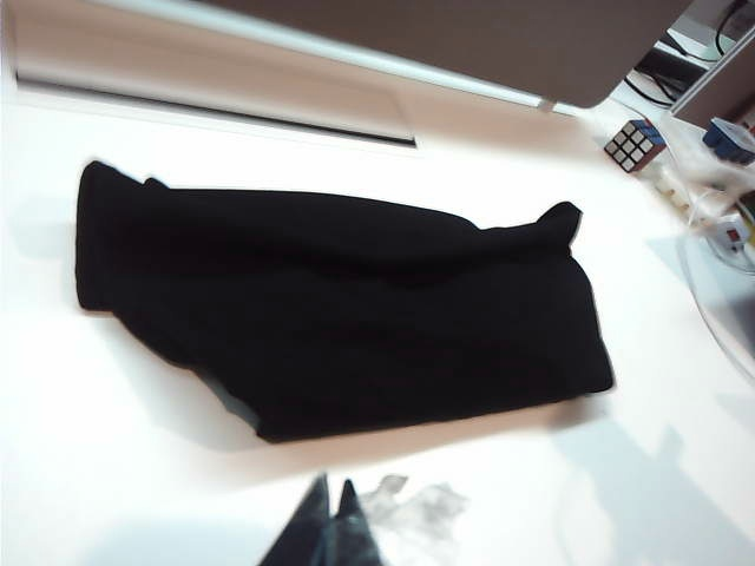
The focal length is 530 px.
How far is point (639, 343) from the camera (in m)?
0.582
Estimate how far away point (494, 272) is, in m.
0.481
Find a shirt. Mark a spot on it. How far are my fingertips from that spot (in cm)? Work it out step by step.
Where the fingertips would meet: at (335, 499), depth ≈ 9.5 cm
Shirt: at (330, 314), depth ≈ 36.2 cm
Forward = object depth - fingertip depth = 36.2 - 9.5 = 26.7 cm
Right of the fingertips ≈ -2.9 cm
Down from the fingertips ≈ -1.8 cm
Total distance = √(forward² + right² + down²) = √(26.7² + (-2.9)² + (-1.8)²) = 26.9 cm
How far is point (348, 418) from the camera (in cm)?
34.8
